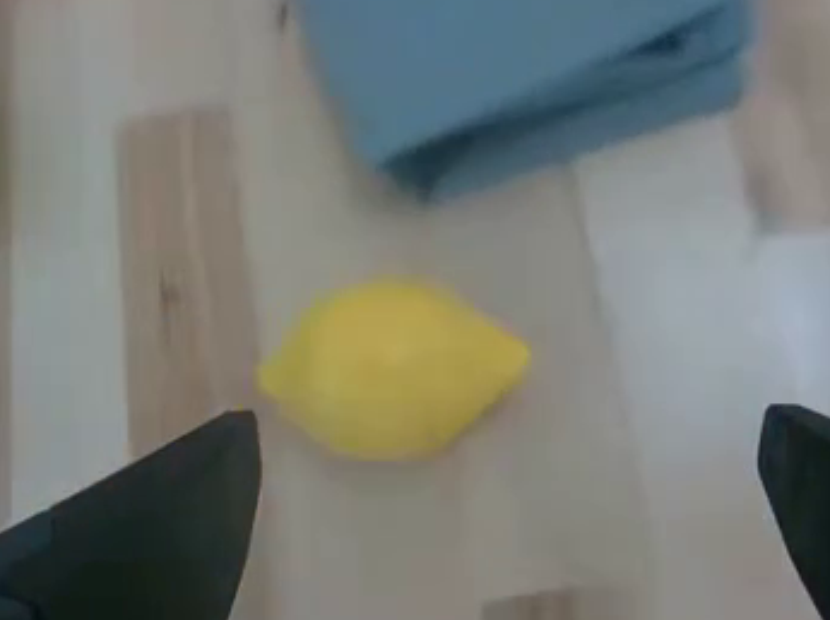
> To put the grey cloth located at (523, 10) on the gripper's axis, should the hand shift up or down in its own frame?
up
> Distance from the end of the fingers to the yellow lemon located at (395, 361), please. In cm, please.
6.8 centimeters
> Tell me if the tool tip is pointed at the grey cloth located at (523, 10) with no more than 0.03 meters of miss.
nope
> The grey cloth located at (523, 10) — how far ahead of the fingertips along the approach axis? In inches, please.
4.5 inches
